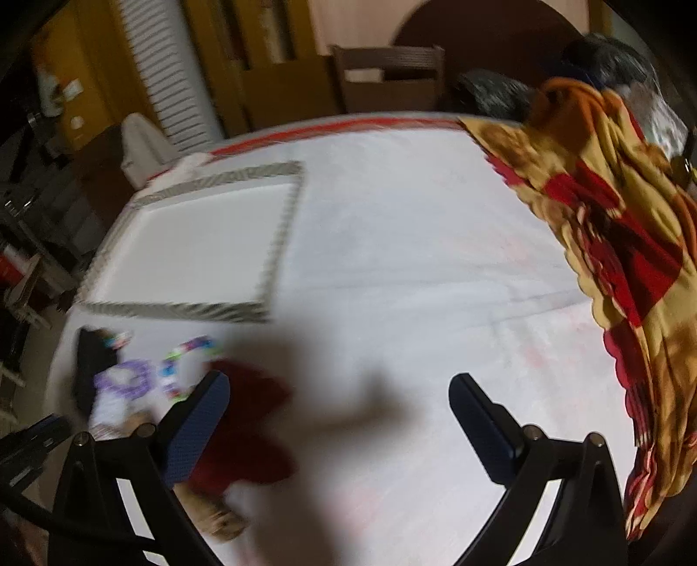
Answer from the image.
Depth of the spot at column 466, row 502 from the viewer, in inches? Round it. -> 5 in.
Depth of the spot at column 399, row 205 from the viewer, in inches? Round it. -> 12 in.
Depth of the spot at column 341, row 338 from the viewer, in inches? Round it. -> 9 in.
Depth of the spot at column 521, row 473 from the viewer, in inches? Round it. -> 2 in.
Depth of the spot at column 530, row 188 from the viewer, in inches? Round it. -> 12 in.
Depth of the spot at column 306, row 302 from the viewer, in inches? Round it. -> 10 in.
